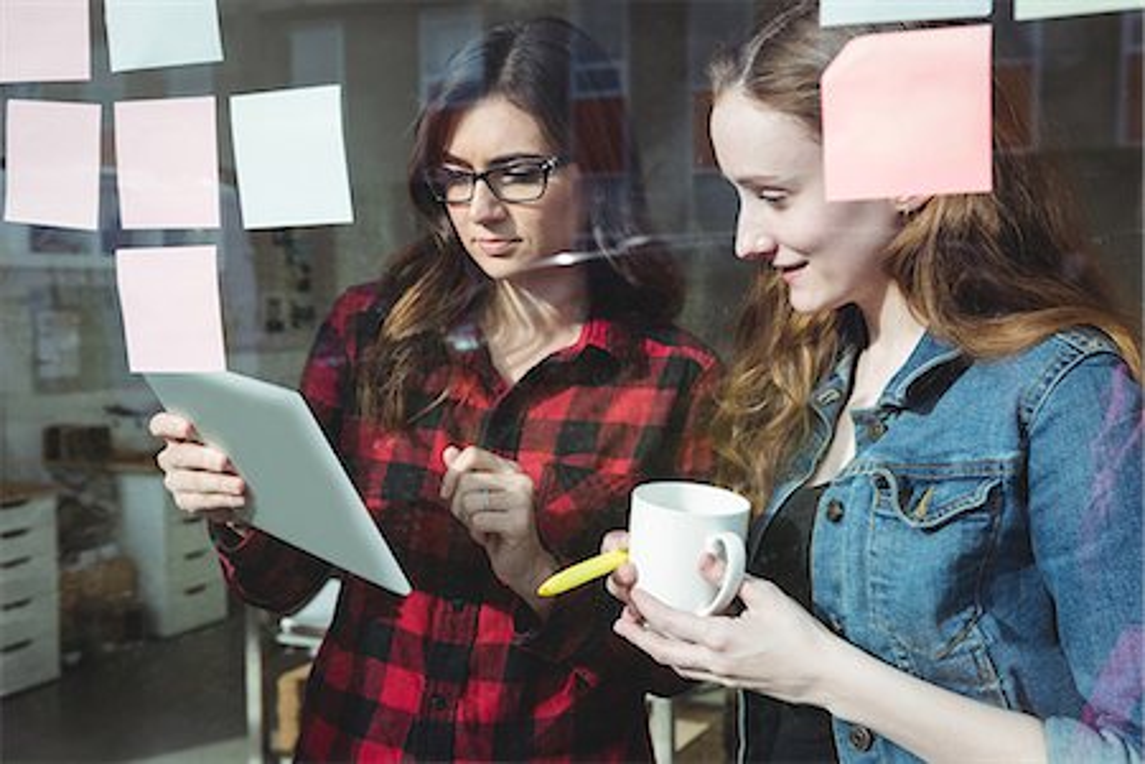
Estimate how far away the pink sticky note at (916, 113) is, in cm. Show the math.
Opposite edges: (906, 31), (906, 199)
Real size ≈ 11.4 cm
Size in pixels = 199 − 31 = 168 px
Focal length ≈ 1210 px
Depth = focal length × real size ÷ size in pixels = 1210 × 11.4 ÷ 168 = 82.1 cm
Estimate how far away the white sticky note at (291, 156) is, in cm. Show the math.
Opposite edges: (284, 89), (297, 228)
Real size ≈ 11.8 cm
Size in pixels = √((297 − 284)² + (228 − 89)²) = 140 px
Depth = focal length × real size ÷ size in pixels = 1210 × 11.8 ÷ 140 = 102.0 cm
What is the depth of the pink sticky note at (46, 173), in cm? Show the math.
Opposite edges: (52, 101), (52, 227)
Real size ≈ 11.5 cm
Size in pixels = 227 − 101 = 126 px
Depth = focal length × real size ÷ size in pixels = 1210 × 11.5 ÷ 126 = 110.4 cm
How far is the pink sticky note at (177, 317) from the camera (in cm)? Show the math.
Opposite edges: (172, 246), (172, 372)
Real size ≈ 11.3 cm
Size in pixels = 372 − 246 = 126 px
Depth = focal length × real size ÷ size in pixels = 1210 × 11.3 ÷ 126 = 108.5 cm
